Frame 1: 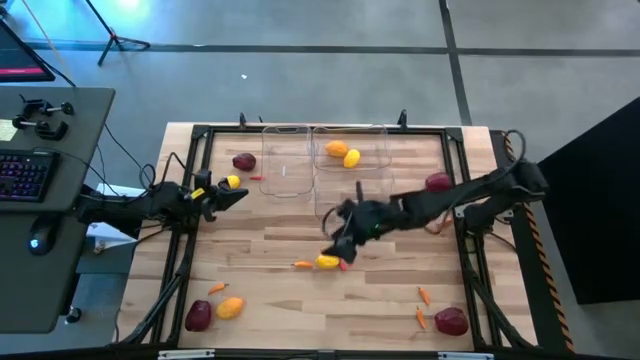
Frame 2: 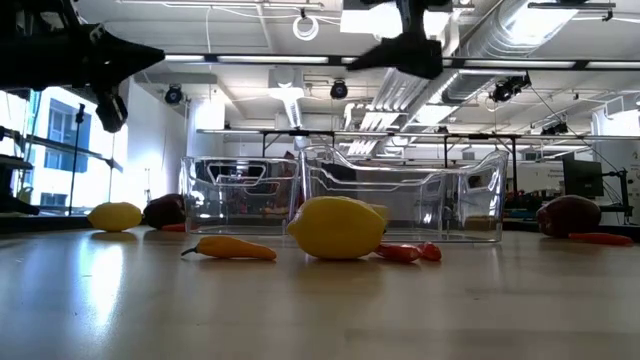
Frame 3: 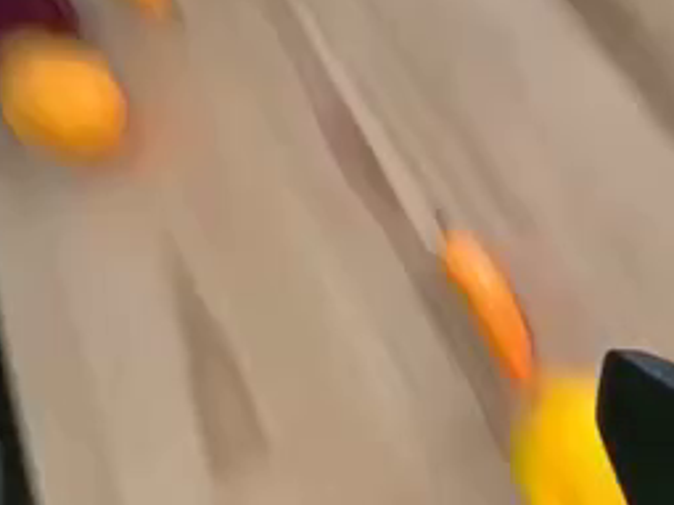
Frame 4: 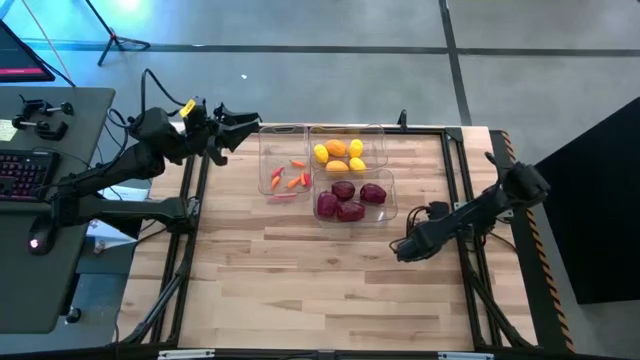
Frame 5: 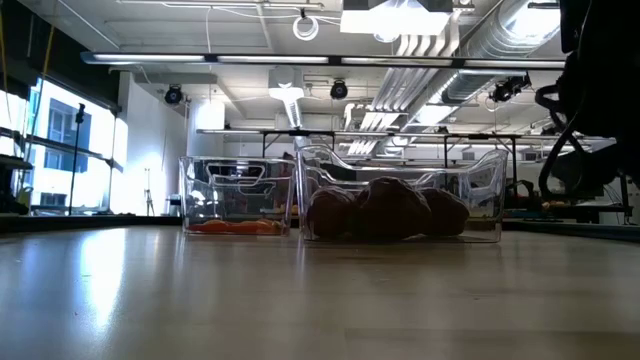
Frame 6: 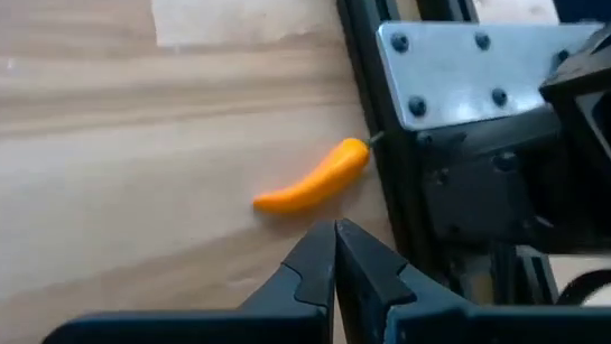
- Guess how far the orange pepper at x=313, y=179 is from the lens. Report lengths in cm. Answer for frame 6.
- about 16.2 centimeters
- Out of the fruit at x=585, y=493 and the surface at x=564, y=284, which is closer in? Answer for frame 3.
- the fruit at x=585, y=493
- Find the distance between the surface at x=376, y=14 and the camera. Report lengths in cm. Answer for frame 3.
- about 36.0 centimeters
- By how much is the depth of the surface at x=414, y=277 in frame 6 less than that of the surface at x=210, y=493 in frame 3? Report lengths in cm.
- 27.7 centimeters
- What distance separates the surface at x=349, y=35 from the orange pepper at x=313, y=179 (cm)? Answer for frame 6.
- about 7.9 centimeters
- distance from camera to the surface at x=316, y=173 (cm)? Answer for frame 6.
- about 16.4 centimeters
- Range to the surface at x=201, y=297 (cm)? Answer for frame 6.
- about 14.2 centimeters
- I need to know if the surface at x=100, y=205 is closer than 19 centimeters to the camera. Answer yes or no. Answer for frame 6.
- yes
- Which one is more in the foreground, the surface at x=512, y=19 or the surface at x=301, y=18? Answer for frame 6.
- the surface at x=301, y=18
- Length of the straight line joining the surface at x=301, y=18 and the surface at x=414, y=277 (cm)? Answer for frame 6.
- about 15.2 centimeters
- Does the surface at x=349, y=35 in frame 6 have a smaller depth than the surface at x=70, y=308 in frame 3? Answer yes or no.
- yes
